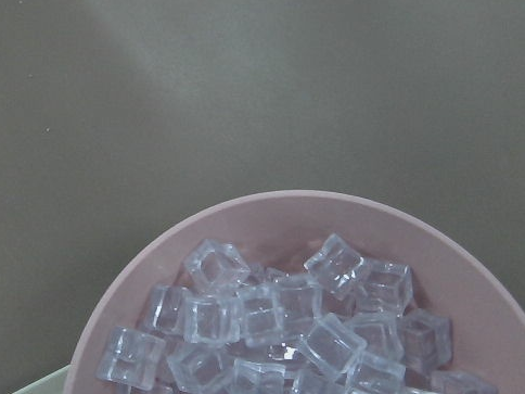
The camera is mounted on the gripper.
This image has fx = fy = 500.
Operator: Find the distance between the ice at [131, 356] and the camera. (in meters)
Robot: 0.232 m.
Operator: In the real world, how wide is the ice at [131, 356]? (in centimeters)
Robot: 2.5 cm.
